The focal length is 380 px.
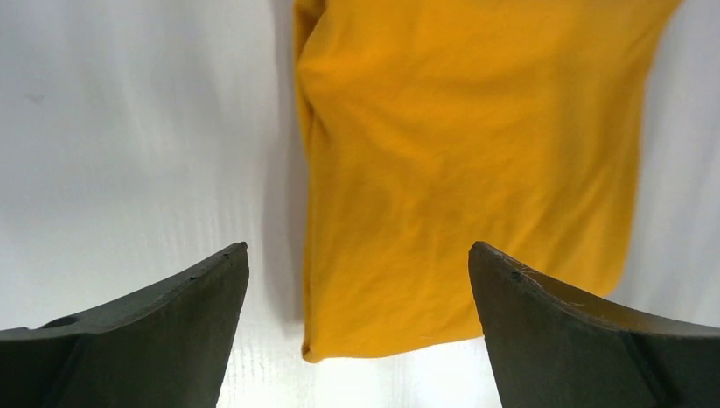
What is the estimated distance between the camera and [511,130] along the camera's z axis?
0.727ft

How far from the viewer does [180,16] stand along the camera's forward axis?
0.516 ft

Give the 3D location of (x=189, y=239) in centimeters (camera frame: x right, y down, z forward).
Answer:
(-8.5, 1.8, 18.7)

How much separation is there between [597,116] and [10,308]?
13.15 inches

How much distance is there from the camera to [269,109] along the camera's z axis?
182 mm

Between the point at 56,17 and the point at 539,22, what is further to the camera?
the point at 539,22

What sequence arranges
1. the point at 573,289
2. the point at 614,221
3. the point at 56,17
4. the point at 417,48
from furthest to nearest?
the point at 614,221
the point at 417,48
the point at 56,17
the point at 573,289

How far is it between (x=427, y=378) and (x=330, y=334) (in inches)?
5.26

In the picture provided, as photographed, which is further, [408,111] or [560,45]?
[560,45]

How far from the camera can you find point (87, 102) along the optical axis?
0.154 metres

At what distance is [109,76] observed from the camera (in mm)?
154

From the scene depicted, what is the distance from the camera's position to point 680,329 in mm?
64

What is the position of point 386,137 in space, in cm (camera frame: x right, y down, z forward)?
(1.3, -3.3, 18.8)

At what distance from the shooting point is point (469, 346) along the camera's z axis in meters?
0.295

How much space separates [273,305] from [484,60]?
179 mm

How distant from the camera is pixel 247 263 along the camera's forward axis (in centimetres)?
14.8

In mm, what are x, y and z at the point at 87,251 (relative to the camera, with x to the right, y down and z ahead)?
(-125, 22, 171)

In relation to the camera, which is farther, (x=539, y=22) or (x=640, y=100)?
(x=640, y=100)

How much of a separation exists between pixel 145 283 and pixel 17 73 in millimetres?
102

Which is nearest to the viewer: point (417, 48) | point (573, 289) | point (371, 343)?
point (573, 289)

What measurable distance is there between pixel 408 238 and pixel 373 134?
59mm

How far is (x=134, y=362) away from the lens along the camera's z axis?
0.075m

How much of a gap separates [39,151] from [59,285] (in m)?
0.062
